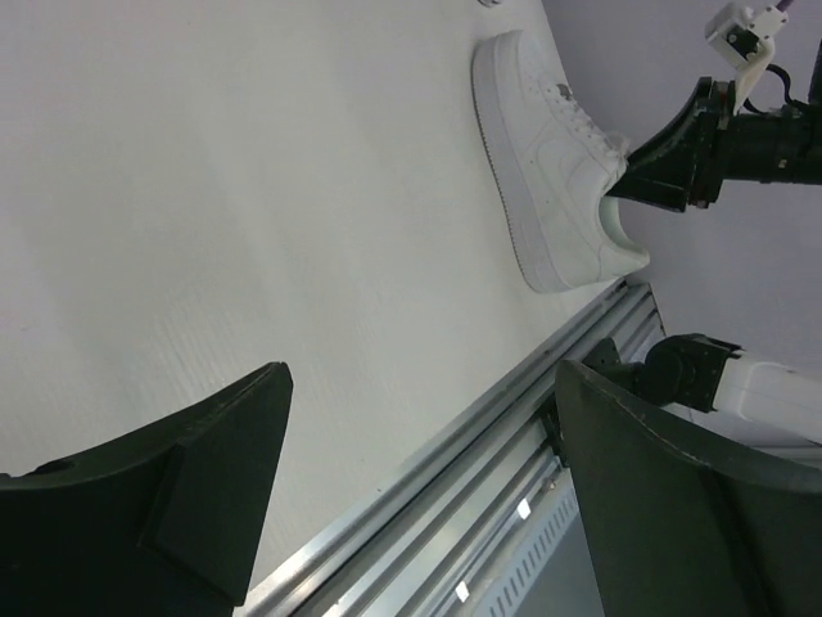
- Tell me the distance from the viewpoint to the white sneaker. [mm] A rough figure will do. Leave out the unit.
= 481
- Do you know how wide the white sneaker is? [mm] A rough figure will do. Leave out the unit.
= 113
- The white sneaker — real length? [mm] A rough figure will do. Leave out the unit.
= 265
